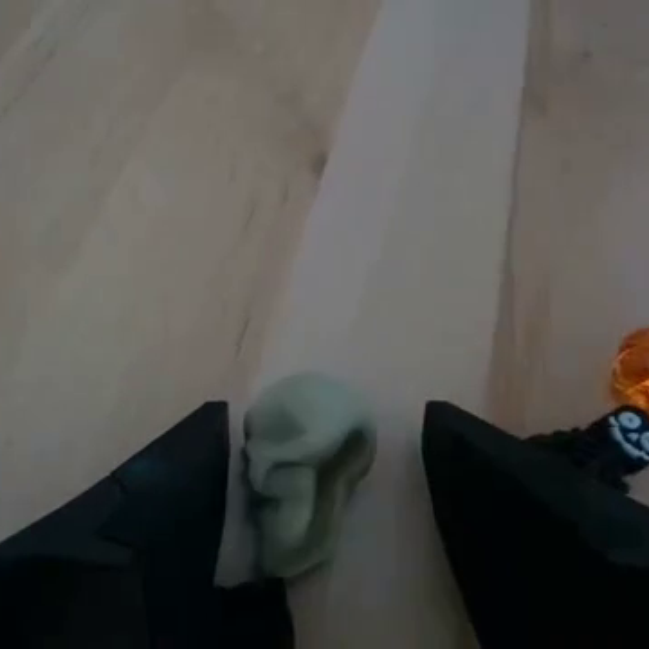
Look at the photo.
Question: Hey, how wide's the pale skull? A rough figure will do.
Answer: 20 millimeters

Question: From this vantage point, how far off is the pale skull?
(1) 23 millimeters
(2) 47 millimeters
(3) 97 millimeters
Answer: 3

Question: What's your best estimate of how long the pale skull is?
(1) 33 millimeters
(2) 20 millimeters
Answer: 1

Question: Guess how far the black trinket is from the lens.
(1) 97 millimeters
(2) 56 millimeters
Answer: 1

